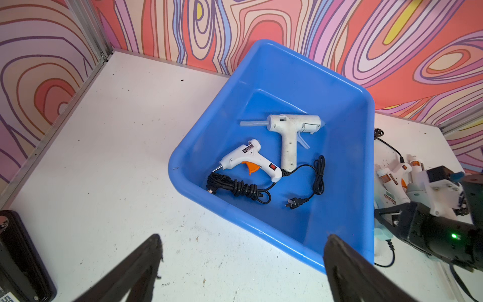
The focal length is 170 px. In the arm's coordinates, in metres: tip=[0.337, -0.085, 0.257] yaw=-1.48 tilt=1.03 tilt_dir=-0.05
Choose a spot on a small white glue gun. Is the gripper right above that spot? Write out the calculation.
Small white glue gun: at (245, 154)
Going straight down, the gripper lands at: (213, 252)
Error right in the image ~ 0.053 m
Error up in the image ~ 0.174 m
Image right, in the arm's axes = (cos(yaw), sin(yaw)) = (cos(-1.48), sin(-1.48)) = (0.091, -0.996)
Image up, in the arm's axes = (-sin(yaw), cos(yaw)) = (0.996, 0.091)
Move = error right * image right + error up * image up = 0.053 * (0.091, -0.996) + 0.174 * (0.996, 0.091) = (0.178, -0.037) m
New position = tip + move = (0.337, -0.085) + (0.178, -0.037) = (0.515, -0.122) m
Length of the move = sqrt(0.178**2 + (-0.037)**2) = 0.182 m
Lined up (within 0.02 m)? 0.182 >= 0.02, so no
